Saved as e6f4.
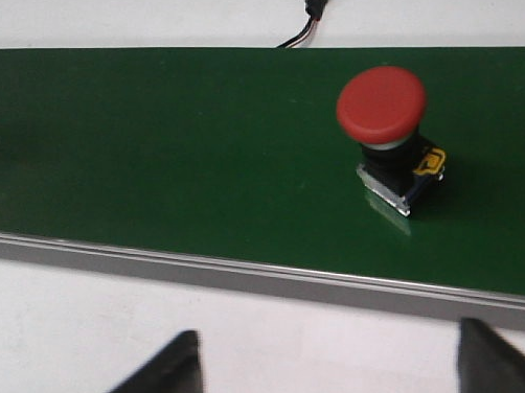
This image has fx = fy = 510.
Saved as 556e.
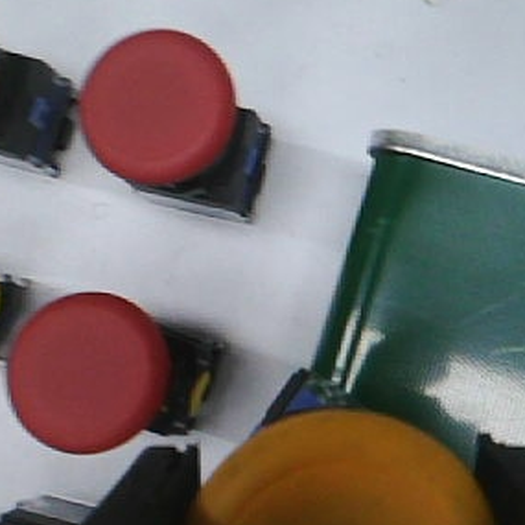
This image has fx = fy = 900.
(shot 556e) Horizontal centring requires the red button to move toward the right.
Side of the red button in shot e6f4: right.
